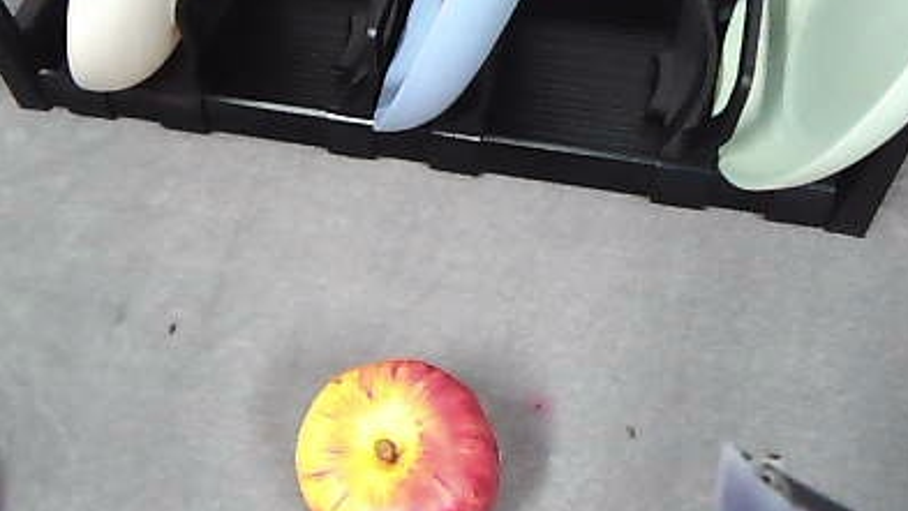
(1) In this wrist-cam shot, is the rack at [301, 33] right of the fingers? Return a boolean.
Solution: False
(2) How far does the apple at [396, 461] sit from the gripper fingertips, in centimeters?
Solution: Roughly 21.9 cm
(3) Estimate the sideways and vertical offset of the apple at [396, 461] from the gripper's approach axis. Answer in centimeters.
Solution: 0.4 cm right, then 11.3 cm down
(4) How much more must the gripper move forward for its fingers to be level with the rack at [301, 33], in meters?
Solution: Roughly 0.416 m
